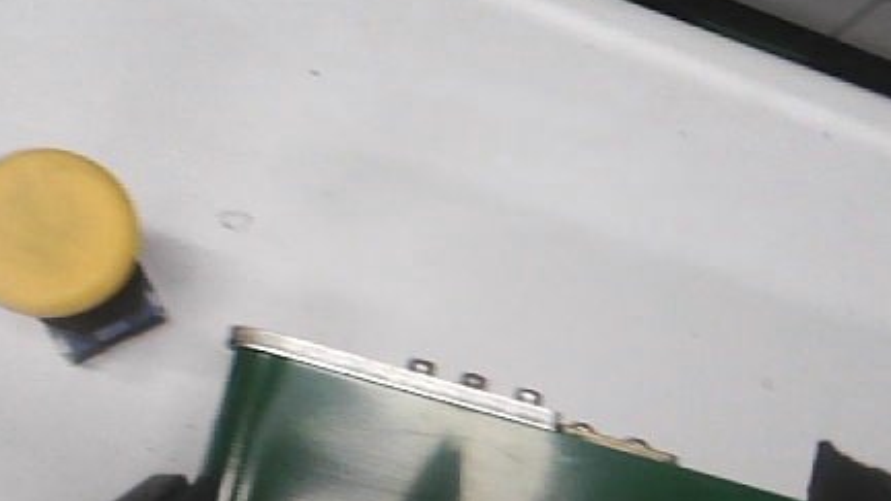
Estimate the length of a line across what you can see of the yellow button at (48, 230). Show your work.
Physical size ≈ 3.8 cm
Endpoints: (48, 149), (48, 316)
Size in pixels = 316 - 149 = 167 px
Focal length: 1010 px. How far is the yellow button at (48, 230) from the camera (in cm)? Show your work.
Distance from the camera = focal length × physical size / size in pixels = 1010 × 3.8 / 167 = 23.0 cm
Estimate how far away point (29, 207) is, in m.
0.225
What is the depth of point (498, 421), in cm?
24.5
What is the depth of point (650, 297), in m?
0.334
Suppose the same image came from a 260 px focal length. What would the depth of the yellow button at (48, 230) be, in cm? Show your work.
Distance from the camera = focal length × physical size / size in pixels = 260 × 3.8 / 167 = 5.9 cm
